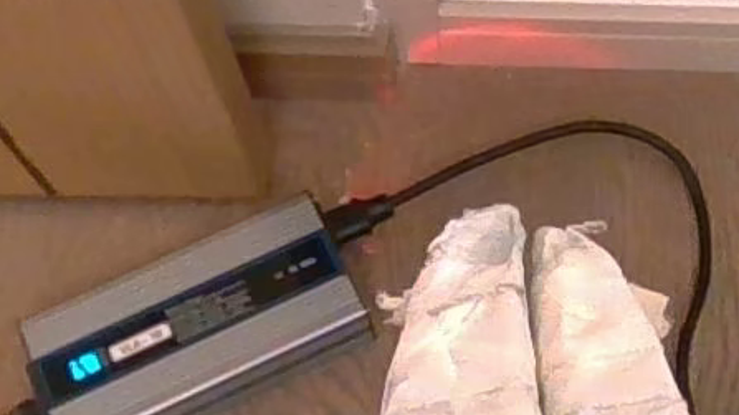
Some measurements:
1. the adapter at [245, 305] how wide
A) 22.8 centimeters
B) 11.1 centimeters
B)
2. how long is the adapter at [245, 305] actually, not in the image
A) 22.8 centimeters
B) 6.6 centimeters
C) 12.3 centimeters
A)
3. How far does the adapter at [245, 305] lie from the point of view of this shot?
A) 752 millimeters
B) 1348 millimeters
A)
